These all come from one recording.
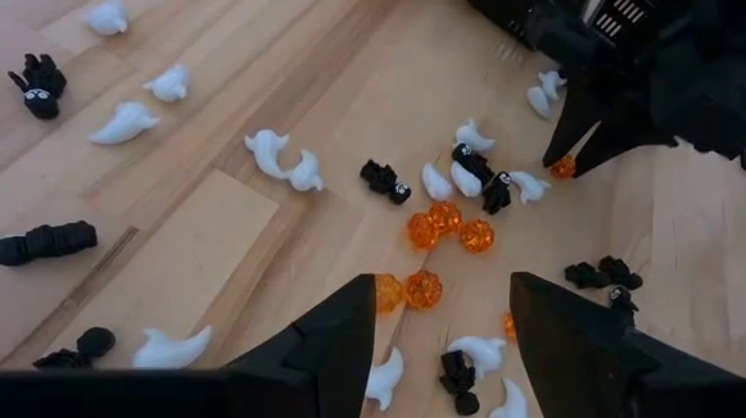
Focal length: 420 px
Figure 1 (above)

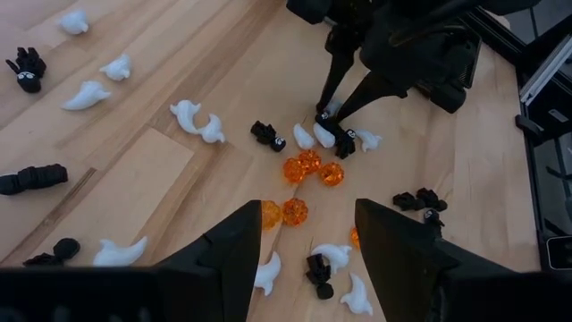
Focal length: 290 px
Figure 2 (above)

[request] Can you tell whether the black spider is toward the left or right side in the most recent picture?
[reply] Left.
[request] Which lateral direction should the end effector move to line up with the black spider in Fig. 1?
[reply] Left.
